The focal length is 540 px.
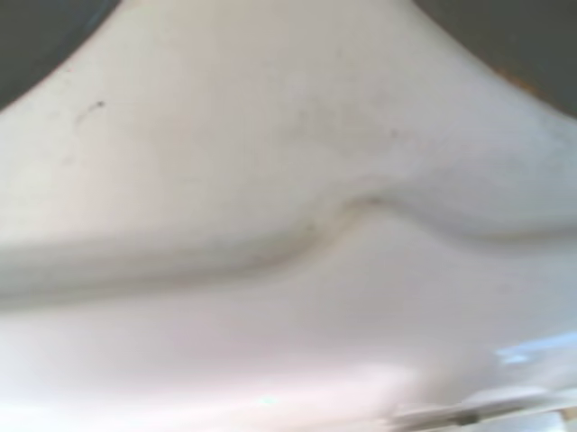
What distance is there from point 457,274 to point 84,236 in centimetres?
7.0

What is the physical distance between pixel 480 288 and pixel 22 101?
0.09 m

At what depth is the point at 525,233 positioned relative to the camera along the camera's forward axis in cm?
10.9

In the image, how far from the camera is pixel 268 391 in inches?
3.87

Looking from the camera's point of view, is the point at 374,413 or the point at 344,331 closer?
the point at 344,331

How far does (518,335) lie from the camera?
0.338 feet

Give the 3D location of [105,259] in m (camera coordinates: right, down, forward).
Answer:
(-0.036, 0.008, 0.103)

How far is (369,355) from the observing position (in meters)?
0.10

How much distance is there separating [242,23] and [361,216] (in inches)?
1.74

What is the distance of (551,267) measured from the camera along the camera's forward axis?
0.10 meters

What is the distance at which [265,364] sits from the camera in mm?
96

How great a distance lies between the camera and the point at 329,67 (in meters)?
0.11

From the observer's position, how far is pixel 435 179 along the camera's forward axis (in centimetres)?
11.0

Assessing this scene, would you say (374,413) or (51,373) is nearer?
(51,373)

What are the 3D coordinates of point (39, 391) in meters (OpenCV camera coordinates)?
(-0.043, 0.029, 0.091)

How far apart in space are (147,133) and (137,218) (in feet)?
0.05

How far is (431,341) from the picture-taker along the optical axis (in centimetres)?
10.0

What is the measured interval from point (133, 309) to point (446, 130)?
0.07 metres

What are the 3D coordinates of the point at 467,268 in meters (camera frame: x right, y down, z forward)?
(0.032, 0.009, 0.100)

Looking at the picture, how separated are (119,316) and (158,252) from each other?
0.051 feet
